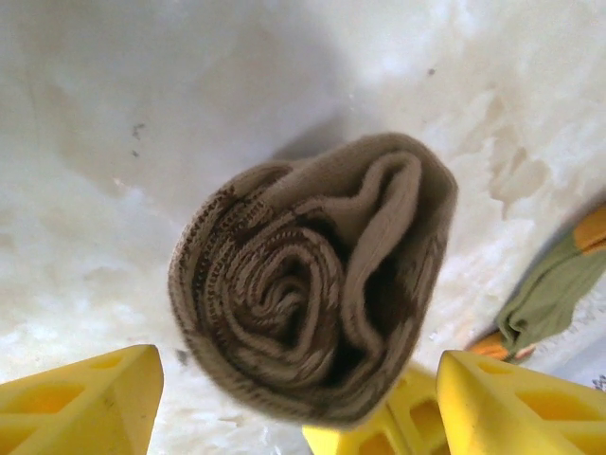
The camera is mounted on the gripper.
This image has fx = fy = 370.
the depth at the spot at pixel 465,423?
In camera coordinates, the spot at pixel 465,423 has a depth of 3.1 inches.
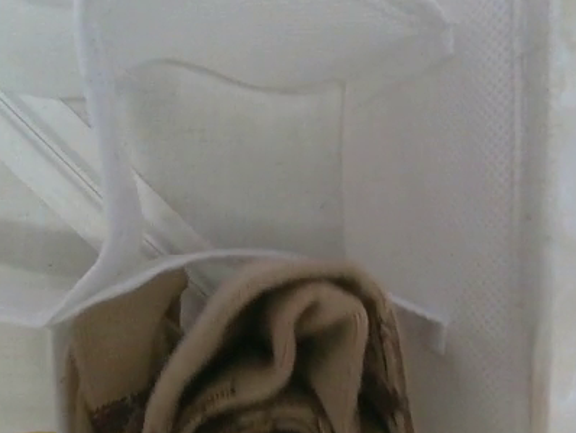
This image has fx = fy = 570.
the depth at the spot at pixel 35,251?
In camera coordinates, the spot at pixel 35,251 has a depth of 7.1 inches.
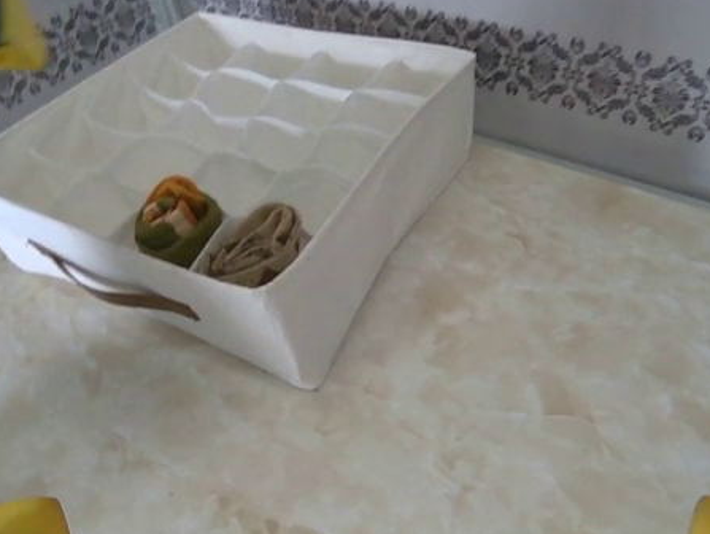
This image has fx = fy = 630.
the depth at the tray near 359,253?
In camera coordinates, the tray near 359,253 has a depth of 17.6 inches.
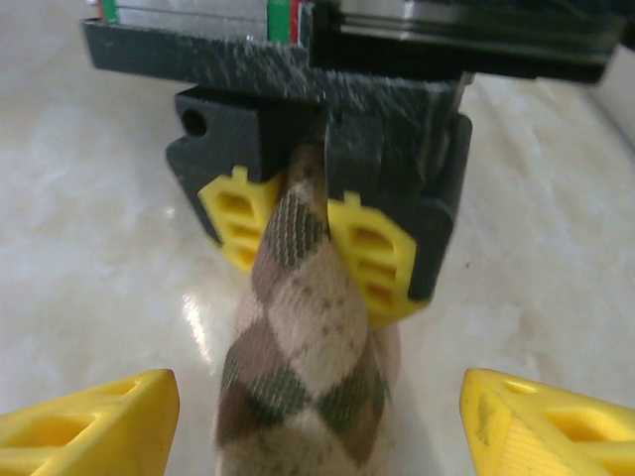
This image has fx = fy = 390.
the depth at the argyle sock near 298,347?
In camera coordinates, the argyle sock near 298,347 has a depth of 3.4 inches.
